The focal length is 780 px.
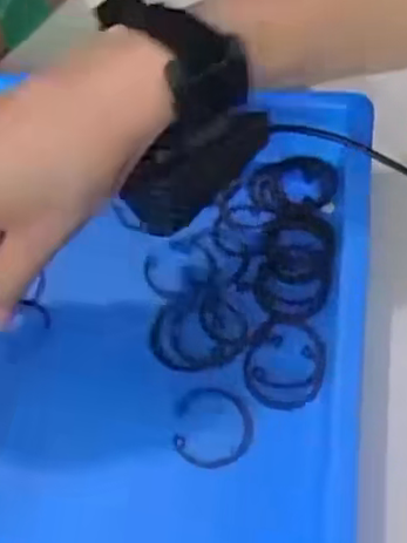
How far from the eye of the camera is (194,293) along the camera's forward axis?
38.7 cm

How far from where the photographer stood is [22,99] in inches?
11.38

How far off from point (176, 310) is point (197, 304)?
0.01 m

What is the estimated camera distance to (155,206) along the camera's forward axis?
33.8cm

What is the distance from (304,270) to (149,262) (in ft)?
0.26

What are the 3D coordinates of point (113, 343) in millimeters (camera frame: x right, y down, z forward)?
(-43, 34, 374)

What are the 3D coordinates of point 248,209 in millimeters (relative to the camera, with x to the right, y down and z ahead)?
(24, -34, 419)

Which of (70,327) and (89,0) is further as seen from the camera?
(89,0)

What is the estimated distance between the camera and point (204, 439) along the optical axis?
0.35 metres

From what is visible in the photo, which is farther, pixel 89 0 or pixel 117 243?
pixel 89 0

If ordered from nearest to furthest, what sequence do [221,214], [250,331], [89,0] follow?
1. [250,331]
2. [221,214]
3. [89,0]

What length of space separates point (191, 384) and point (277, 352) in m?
0.04

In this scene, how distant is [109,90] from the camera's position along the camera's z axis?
0.28 metres

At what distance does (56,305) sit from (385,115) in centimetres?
24.6

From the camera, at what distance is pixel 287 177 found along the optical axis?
42.8cm

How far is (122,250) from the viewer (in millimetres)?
403

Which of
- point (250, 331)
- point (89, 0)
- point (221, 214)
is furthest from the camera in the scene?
point (89, 0)

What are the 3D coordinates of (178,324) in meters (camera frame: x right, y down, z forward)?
(-0.012, 0.025, 0.379)

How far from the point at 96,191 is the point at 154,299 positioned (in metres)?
0.10

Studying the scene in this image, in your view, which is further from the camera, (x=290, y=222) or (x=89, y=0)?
(x=89, y=0)

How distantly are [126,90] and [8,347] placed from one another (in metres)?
0.15

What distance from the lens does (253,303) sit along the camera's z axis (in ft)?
1.27

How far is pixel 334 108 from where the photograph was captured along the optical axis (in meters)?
0.40
